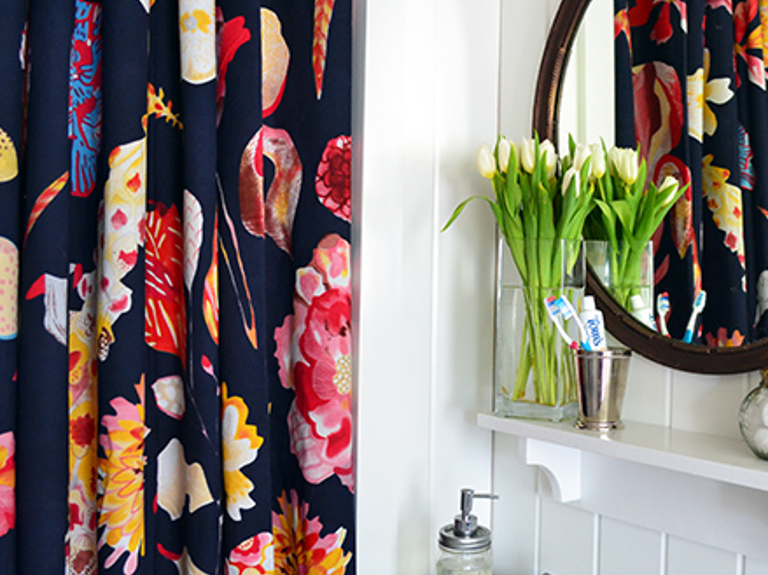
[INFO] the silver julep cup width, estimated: 6 cm
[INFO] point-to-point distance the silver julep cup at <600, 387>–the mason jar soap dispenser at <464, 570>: 27 cm
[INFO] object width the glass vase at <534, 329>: 10 cm
